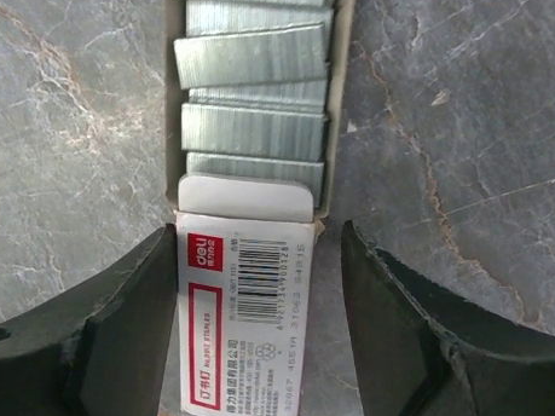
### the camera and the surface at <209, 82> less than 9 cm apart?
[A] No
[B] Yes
A

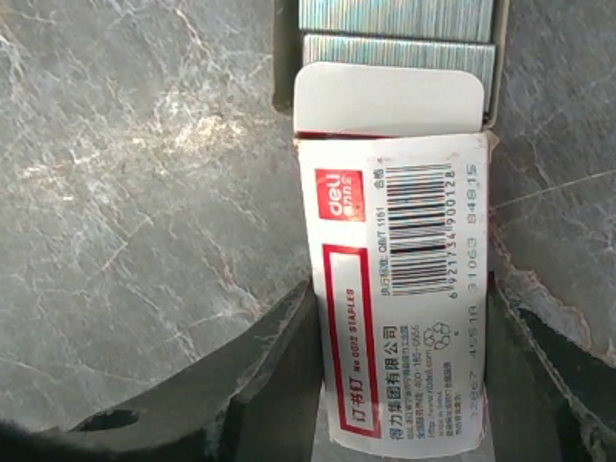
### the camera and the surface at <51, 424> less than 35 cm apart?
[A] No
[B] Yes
B

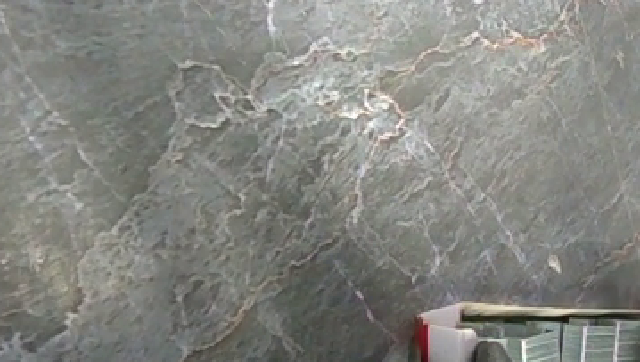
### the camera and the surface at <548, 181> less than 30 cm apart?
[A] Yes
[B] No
A

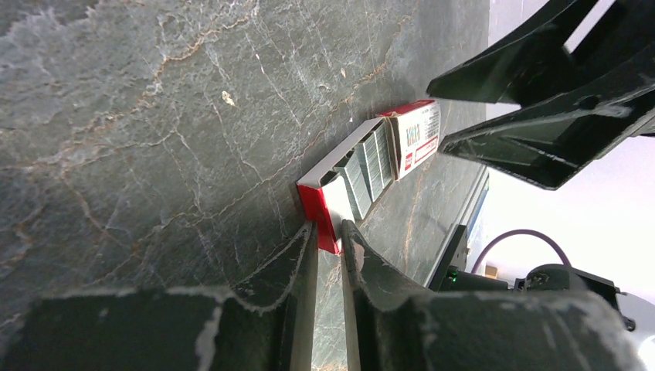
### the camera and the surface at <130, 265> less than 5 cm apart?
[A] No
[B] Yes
A

